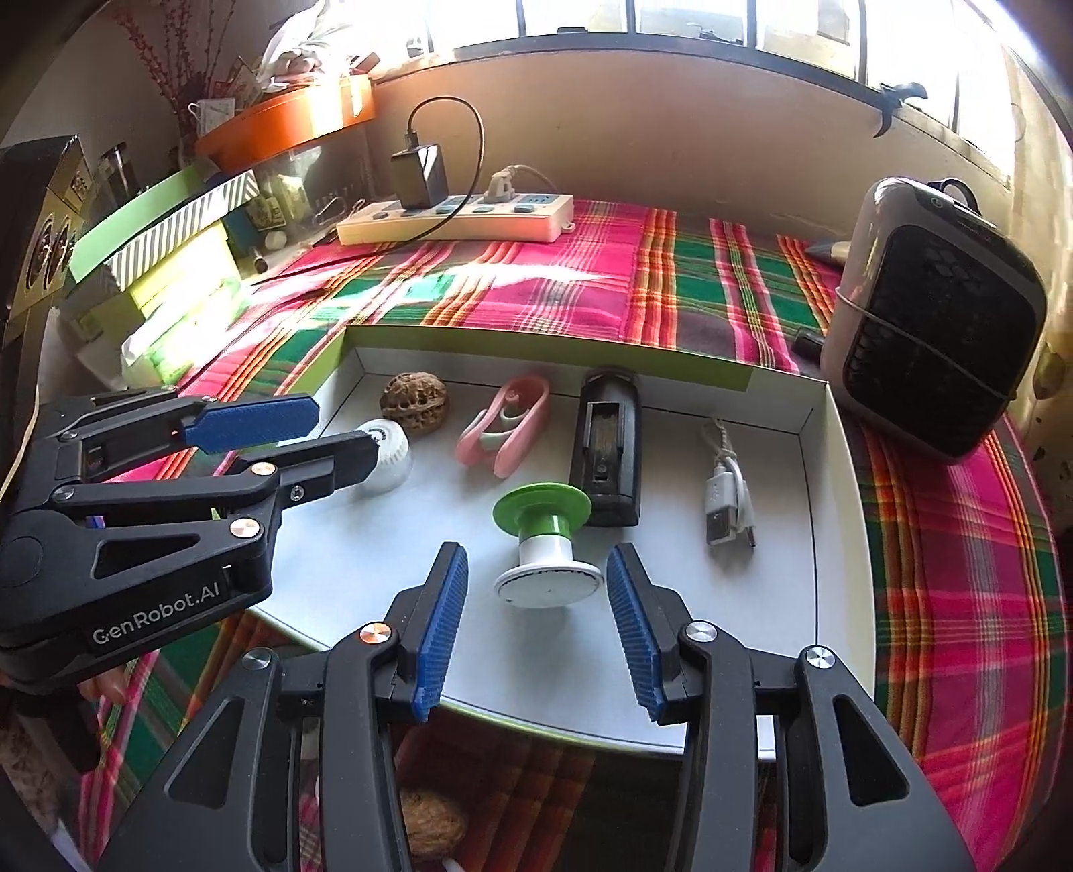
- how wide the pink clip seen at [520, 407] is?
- Around 2.4 cm.
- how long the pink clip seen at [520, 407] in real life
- Around 4.4 cm.
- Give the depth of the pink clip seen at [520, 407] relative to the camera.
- Around 17.8 cm.
